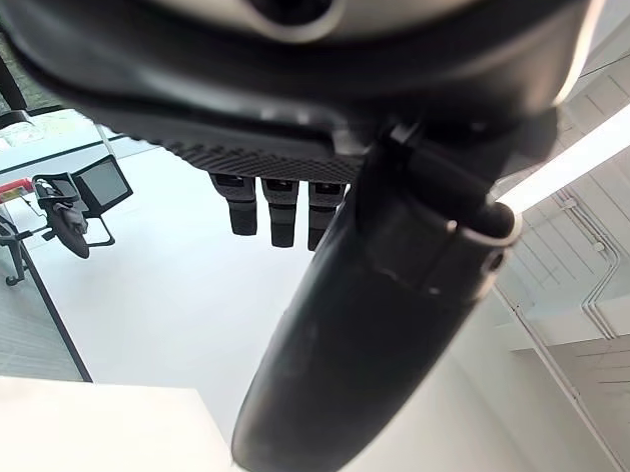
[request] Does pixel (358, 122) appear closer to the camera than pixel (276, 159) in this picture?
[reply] Yes
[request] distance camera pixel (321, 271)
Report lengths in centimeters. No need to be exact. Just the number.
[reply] 7
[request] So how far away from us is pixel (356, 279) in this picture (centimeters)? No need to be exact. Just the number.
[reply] 6
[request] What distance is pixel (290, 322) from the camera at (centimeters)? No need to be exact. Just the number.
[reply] 7
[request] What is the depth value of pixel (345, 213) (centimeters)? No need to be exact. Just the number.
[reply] 7
